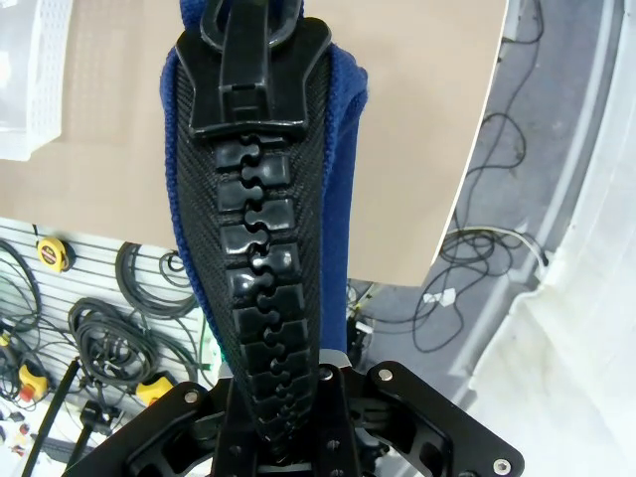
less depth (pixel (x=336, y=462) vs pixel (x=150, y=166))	pixel (x=336, y=462)
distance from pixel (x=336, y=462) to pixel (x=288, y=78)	8.6 centimeters
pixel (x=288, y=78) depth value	6.9 centimeters
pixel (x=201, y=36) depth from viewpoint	6.9 centimeters
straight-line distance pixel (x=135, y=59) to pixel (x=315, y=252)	35.6 centimeters
